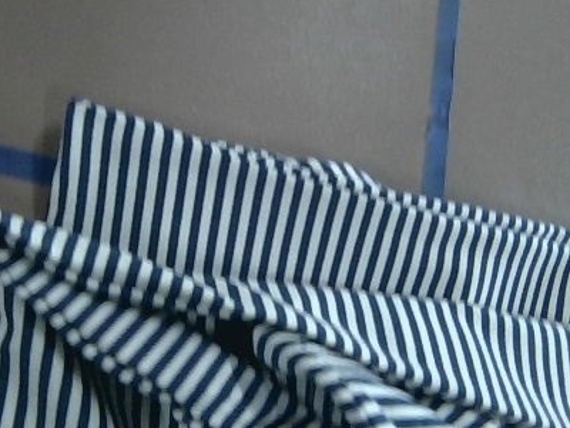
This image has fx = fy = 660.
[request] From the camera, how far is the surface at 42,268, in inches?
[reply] 7.4in
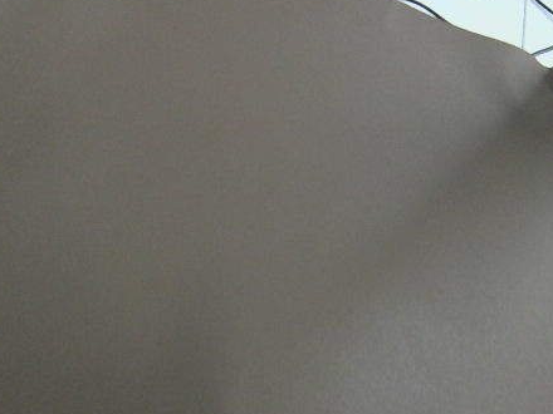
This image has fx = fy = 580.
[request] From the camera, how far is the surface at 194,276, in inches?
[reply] 10.4in
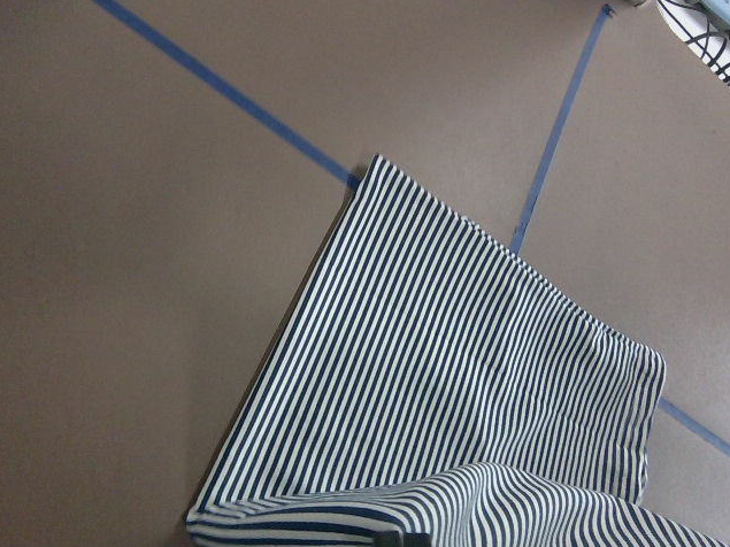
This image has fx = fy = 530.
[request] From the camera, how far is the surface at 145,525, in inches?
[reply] 11.3in
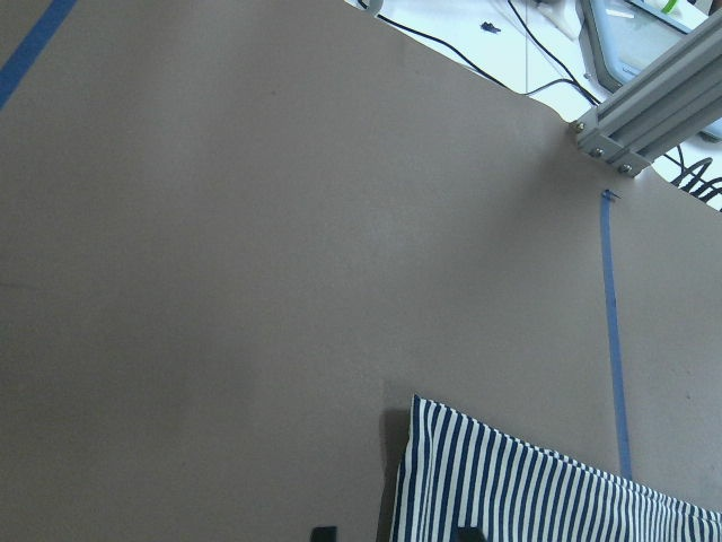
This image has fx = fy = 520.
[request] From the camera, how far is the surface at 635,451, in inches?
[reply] 13.4in
